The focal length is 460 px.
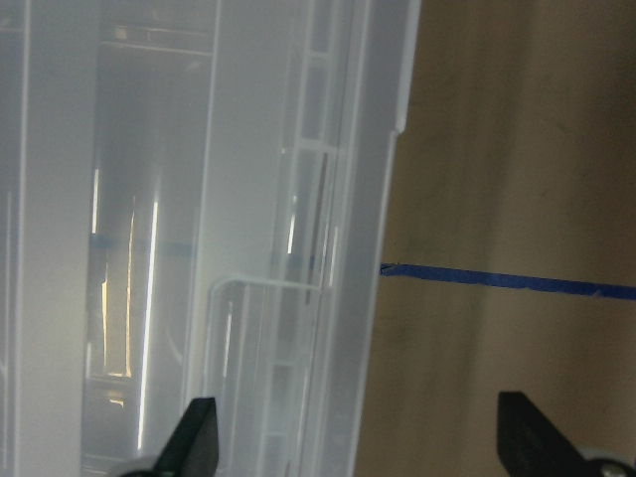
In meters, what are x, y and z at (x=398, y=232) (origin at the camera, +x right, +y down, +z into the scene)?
(0.057, -0.005, 0.336)

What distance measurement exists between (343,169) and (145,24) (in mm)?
209

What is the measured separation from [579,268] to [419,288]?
118mm

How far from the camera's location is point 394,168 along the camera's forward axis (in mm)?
329

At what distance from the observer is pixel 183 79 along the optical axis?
30.5cm

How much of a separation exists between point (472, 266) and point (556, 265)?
0.204 feet

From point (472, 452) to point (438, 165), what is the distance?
0.225m

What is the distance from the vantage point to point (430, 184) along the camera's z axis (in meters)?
0.331

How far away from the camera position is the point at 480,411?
35.6cm

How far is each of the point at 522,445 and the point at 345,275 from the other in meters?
0.078

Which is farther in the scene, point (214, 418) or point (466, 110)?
point (466, 110)

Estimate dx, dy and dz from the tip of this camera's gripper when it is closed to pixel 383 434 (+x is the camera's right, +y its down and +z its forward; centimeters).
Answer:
(3.7, 9.5, 19.9)

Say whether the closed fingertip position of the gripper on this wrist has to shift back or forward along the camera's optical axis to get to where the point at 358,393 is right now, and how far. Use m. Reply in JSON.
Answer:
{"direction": "forward", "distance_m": 0.024}

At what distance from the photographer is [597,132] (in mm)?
326

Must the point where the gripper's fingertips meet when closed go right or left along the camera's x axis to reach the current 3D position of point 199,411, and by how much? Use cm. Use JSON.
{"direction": "left", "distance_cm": 4.7}

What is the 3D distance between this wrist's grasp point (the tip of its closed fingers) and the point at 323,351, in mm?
23

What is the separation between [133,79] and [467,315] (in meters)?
0.288

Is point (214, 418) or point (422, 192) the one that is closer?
point (214, 418)

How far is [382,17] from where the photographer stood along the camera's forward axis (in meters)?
0.158

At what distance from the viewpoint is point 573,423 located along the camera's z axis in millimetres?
357

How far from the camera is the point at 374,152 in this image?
16.3 centimetres

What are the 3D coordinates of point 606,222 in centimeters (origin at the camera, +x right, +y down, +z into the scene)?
(20.8, -1.2, 33.5)

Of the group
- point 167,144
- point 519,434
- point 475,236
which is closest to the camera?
point 519,434

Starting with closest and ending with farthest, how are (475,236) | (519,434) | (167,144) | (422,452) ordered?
1. (519,434)
2. (167,144)
3. (475,236)
4. (422,452)

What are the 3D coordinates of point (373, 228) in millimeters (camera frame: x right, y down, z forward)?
(20, -4, 176)

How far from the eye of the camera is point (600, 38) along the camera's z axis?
1.038 ft

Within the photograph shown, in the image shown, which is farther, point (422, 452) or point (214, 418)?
point (422, 452)
